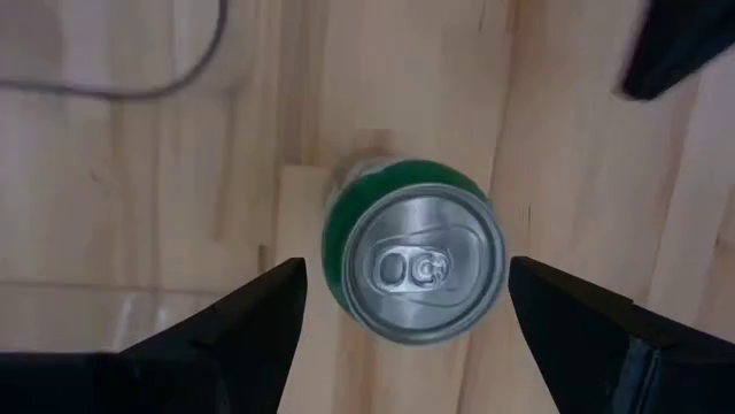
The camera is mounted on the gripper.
(1) How big a vertical shift, in the gripper's own frame, aims the gripper at the green soda can? Roughly is fine.
Solution: Up by 5 mm
(2) teleop check: sideways distance from claw to the green soda can? Roughly is fine.
Solution: Right by 4 mm
(3) How much reach is still needed along the approach axis to get level with the green soda can? Roughly is fine.
Solution: Approximately 9 mm
